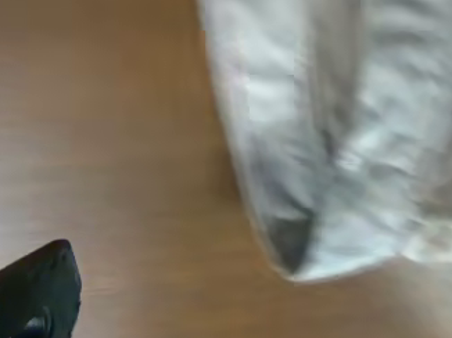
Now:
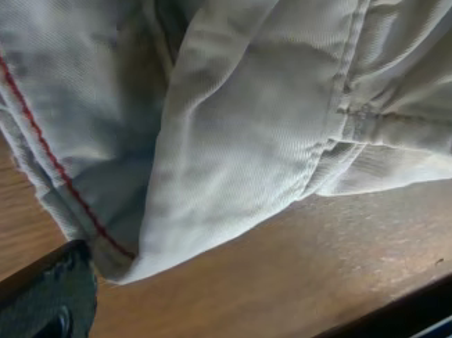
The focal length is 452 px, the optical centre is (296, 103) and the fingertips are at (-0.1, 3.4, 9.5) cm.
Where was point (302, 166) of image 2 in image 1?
[393, 231]
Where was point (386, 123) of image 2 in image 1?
[437, 210]
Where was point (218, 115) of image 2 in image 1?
[347, 197]
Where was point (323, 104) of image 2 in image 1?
[403, 197]
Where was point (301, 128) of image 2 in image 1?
[391, 209]
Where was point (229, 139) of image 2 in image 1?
[353, 209]
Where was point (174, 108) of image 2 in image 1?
[326, 192]
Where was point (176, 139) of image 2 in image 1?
[326, 207]
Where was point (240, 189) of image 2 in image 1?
[360, 236]
